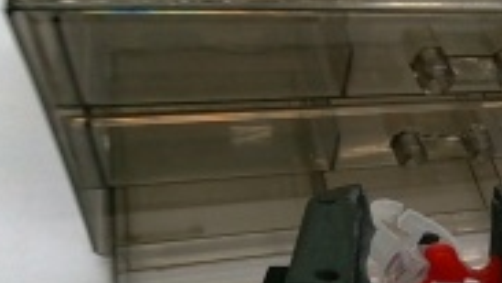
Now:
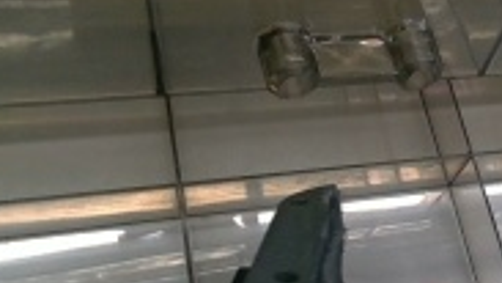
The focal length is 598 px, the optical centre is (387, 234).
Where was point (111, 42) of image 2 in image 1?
[314, 140]
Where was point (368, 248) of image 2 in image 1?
hidden
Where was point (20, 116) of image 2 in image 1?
[219, 188]
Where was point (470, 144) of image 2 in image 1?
out of view
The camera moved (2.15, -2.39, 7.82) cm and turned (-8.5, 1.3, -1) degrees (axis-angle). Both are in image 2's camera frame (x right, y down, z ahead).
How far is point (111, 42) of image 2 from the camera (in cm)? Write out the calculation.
Match in image 1: (314, 140)
Lens distortion: small
Without the rotation = (314, 140) rotated by (8.5, -1.3, 1) degrees = (300, 44)
Shift in x = 300 - 111 = 189 px
Pixels from centre = 300 - 387 = -87 px
Depth = (focal length * move right - pixels from centre * move ahead) / shift = (598 * 2.15 - (-87) * 7.82) / 189 = (1285.7 - (-680.34)) / 189 = 1966.04 / 189 = 10.4 cm
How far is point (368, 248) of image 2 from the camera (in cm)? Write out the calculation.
Match in image 1: hidden, so can't triangulate
Estimated depth: about 15.7 cm
